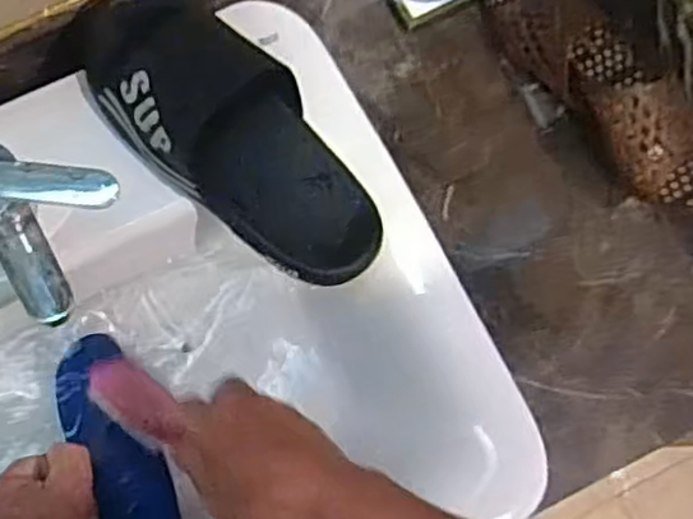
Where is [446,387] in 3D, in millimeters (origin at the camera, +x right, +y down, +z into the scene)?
(72, 97, 648)

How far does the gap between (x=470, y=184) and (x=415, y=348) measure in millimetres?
191

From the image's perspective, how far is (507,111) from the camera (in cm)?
80.7

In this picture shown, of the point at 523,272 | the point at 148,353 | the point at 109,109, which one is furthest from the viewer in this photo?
the point at 523,272

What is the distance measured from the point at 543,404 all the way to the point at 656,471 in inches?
32.88

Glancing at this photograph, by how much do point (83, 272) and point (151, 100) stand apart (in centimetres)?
17.9

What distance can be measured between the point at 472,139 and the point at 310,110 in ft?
0.616

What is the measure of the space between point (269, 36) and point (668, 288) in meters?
0.413

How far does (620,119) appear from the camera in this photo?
730 millimetres

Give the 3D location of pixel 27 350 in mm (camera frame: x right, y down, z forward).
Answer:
(-265, 75, 657)

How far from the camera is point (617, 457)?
2.476 ft

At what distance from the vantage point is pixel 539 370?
75.1cm

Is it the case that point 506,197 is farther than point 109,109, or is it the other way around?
point 506,197

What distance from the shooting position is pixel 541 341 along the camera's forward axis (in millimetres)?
760

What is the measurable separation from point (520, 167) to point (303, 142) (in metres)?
0.251

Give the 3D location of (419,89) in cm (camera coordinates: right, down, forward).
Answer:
(6.0, -15.0, 79.2)

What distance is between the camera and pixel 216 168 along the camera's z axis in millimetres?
606

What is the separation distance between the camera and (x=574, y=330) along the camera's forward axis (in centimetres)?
77.2

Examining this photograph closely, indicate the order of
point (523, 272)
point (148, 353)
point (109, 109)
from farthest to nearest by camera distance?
1. point (523, 272)
2. point (148, 353)
3. point (109, 109)

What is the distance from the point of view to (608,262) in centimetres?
79.2

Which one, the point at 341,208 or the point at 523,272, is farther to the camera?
the point at 523,272

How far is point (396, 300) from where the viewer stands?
0.660 m

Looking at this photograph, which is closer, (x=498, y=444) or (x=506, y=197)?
(x=498, y=444)
